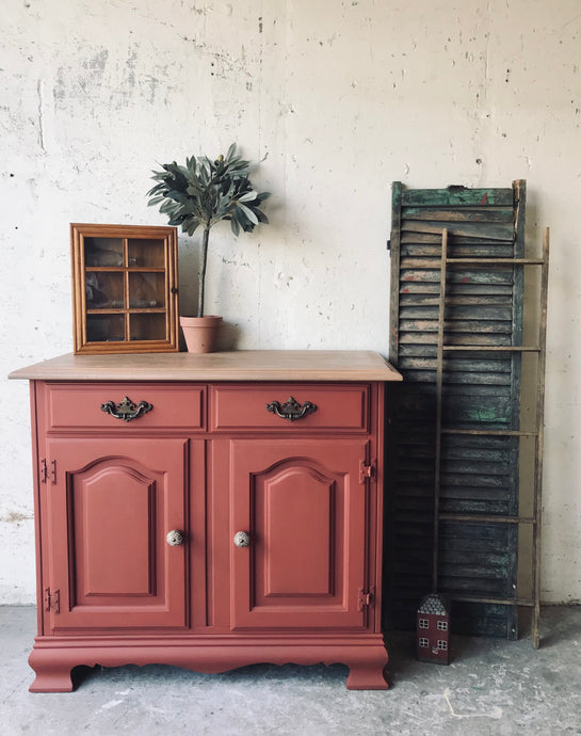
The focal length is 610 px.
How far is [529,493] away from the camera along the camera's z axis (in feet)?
8.66

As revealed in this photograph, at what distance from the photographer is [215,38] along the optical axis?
8.36 feet

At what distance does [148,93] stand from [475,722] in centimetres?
263

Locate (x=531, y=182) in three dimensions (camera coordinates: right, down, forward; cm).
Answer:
(101, -77, 256)

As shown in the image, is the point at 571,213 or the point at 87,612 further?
the point at 571,213

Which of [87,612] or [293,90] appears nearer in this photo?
[87,612]

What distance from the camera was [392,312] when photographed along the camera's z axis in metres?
2.51

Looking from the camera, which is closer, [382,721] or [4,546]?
[382,721]

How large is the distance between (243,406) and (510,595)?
139 centimetres

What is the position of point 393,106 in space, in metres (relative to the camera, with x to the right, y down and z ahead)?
(0.43, -1.09, 2.55)

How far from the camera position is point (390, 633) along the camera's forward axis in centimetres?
251

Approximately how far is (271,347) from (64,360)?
853 mm

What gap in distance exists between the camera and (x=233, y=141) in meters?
2.58

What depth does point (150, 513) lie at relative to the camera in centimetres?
209

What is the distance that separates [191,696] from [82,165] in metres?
2.10

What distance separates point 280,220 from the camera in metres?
2.62

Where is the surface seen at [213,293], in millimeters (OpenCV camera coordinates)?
(-330, -319, 2639)

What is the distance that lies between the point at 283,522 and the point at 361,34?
6.48ft

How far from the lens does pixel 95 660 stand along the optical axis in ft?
6.84

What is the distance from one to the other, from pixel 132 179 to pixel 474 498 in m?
1.95

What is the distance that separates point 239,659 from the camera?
2092 millimetres
